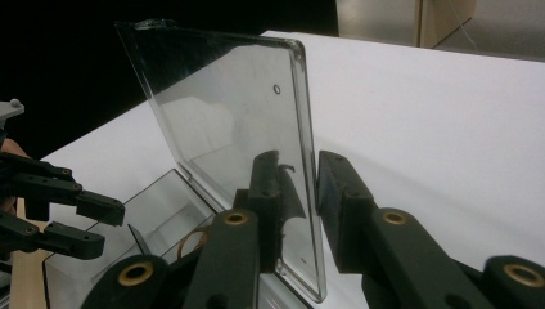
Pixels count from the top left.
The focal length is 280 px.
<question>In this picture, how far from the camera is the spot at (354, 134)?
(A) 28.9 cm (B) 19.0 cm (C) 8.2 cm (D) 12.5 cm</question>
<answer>(A) 28.9 cm</answer>
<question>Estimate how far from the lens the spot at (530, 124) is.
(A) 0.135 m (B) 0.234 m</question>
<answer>(B) 0.234 m</answer>
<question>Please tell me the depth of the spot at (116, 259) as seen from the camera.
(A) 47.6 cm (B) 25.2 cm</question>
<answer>(B) 25.2 cm</answer>
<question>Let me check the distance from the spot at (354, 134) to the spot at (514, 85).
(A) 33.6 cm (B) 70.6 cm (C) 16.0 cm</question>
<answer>(C) 16.0 cm</answer>
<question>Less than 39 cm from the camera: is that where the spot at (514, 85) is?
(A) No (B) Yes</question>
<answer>(B) Yes</answer>
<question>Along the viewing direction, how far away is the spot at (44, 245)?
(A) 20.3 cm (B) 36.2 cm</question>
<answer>(A) 20.3 cm</answer>
